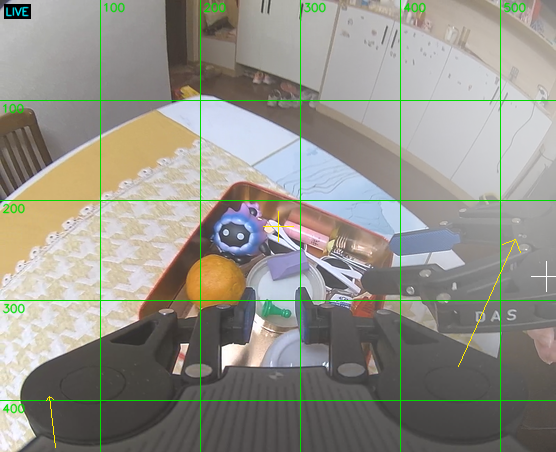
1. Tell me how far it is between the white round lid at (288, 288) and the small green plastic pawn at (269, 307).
Approximately 0.030 m
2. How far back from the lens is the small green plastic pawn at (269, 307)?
Approximately 0.223 m
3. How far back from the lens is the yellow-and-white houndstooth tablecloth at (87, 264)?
Approximately 0.254 m
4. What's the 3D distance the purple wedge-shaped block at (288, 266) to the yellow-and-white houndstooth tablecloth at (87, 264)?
Approximately 0.241 m
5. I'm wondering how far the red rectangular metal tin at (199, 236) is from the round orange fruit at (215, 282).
Approximately 0.054 m
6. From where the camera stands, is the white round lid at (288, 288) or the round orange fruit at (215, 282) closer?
The round orange fruit
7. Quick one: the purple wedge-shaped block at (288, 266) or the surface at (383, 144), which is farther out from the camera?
The surface at (383, 144)
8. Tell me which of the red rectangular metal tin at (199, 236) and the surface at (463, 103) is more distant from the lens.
The surface at (463, 103)
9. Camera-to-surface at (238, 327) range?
Approximately 0.101 m
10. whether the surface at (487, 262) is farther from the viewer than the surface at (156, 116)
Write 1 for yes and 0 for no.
0
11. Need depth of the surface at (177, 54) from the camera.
Approximately 2.298 m
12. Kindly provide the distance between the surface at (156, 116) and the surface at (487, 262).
Approximately 0.547 m
